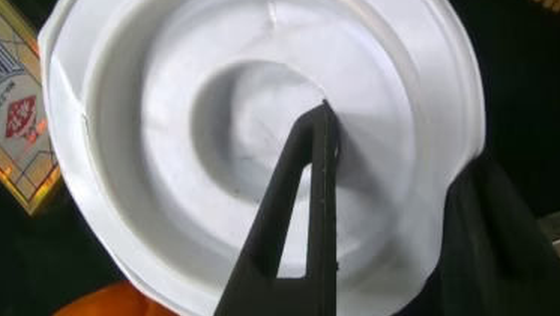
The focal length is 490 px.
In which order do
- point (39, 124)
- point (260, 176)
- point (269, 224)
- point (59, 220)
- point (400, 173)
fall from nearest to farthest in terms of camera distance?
1. point (269, 224)
2. point (400, 173)
3. point (260, 176)
4. point (39, 124)
5. point (59, 220)

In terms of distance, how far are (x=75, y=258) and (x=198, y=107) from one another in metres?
0.14

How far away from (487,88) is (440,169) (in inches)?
2.44

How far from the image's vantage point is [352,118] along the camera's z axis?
0.403ft

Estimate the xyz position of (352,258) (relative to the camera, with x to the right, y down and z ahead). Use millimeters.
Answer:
(20, 27, 131)

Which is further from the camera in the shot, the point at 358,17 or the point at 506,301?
the point at 358,17

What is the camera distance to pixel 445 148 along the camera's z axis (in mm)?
109

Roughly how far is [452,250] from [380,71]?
4.5 centimetres

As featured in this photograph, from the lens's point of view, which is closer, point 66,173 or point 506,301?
point 506,301

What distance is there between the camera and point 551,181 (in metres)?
0.15

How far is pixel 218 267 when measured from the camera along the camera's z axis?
145 millimetres

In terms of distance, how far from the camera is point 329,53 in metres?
0.12

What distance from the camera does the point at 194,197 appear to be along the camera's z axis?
148mm

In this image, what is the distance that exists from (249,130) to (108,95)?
0.04m

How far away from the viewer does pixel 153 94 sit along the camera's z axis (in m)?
0.14

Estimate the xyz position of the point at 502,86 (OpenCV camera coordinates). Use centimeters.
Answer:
(7.4, -2.4, 15.4)

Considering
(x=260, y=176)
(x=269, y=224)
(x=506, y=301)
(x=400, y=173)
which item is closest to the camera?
(x=506, y=301)

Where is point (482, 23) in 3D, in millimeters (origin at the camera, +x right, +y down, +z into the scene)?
(68, -45, 154)

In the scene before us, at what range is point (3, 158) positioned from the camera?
0.23m

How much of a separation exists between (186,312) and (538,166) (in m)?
0.12

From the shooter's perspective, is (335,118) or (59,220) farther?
(59,220)

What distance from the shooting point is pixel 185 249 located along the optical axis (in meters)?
0.15
